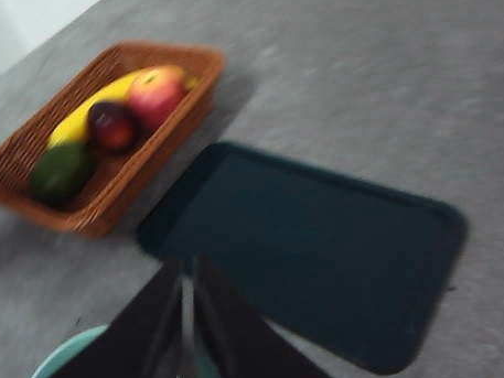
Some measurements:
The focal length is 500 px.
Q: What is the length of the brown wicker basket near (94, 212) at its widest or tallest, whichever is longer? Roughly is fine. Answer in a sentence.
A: End to end, the brown wicker basket near (94, 212) spans about 11 in.
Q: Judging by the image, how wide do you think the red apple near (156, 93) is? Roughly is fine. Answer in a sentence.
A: The physical width of the red apple near (156, 93) comes out to 3 in.
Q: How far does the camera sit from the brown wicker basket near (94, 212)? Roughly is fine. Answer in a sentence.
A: Seen from the camera, the brown wicker basket near (94, 212) lies at a depth of 18 in.
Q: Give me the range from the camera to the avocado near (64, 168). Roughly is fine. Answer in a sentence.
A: The estimated depth of the avocado near (64, 168) from the camera is 21 in.
